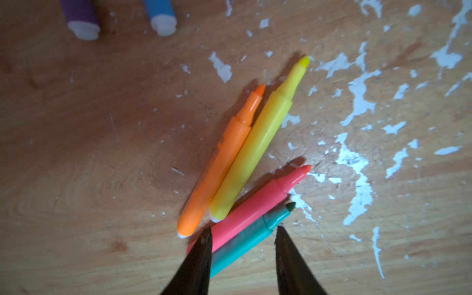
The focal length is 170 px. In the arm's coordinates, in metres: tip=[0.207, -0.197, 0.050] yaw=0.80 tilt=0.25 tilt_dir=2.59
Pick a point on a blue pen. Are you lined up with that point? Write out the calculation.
Blue pen: at (164, 17)
Going straight down, the gripper lands at: (241, 202)
Gap right in the image: about -0.046 m
Gap up in the image: about 0.116 m
Image right, in the arm's axes = (cos(yaw), sin(yaw)) = (cos(0.80), sin(0.80)) = (0.697, 0.717)
Image up, in the arm's axes = (-sin(yaw), cos(yaw)) = (-0.717, 0.697)
Move = gap right * image right + gap up * image up = -0.046 * (0.697, 0.717) + 0.116 * (-0.717, 0.697) = (-0.115, 0.048) m
New position = tip + move = (0.207, -0.197) + (-0.115, 0.048) = (0.092, -0.149) m
Distance to move = sqrt((-0.115)^2 + 0.048^2) = 0.125 m
Lined up (within 0.02 m)? 0.125 >= 0.02, so no
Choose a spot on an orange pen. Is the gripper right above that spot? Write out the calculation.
Orange pen: at (238, 128)
Going straight down, the gripper lands at: (241, 202)
Gap right in the image: about -0.002 m
Gap up in the image: about 0.055 m
Image right, in the arm's axes = (cos(yaw), sin(yaw)) = (cos(0.80), sin(0.80)) = (0.697, 0.717)
Image up, in the arm's axes = (-sin(yaw), cos(yaw)) = (-0.717, 0.697)
Move = gap right * image right + gap up * image up = -0.002 * (0.697, 0.717) + 0.055 * (-0.717, 0.697) = (-0.041, 0.037) m
New position = tip + move = (0.207, -0.197) + (-0.041, 0.037) = (0.166, -0.160) m
Distance to move = sqrt((-0.041)^2 + 0.037^2) = 0.055 m
Lined up (within 0.02 m)? 0.055 >= 0.02, so no
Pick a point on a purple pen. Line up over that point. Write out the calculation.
Purple pen: at (82, 22)
Going straight down, the gripper lands at: (241, 202)
Gap right in the image: about -0.098 m
Gap up in the image: about 0.115 m
Image right, in the arm's axes = (cos(yaw), sin(yaw)) = (cos(0.80), sin(0.80)) = (0.697, 0.717)
Image up, in the arm's axes = (-sin(yaw), cos(yaw)) = (-0.717, 0.697)
Move = gap right * image right + gap up * image up = -0.098 * (0.697, 0.717) + 0.115 * (-0.717, 0.697) = (-0.151, 0.010) m
New position = tip + move = (0.207, -0.197) + (-0.151, 0.010) = (0.056, -0.187) m
Distance to move = sqrt((-0.151)^2 + 0.010^2) = 0.151 m
Already lined up (within 0.02 m)? 0.151 >= 0.02, so no
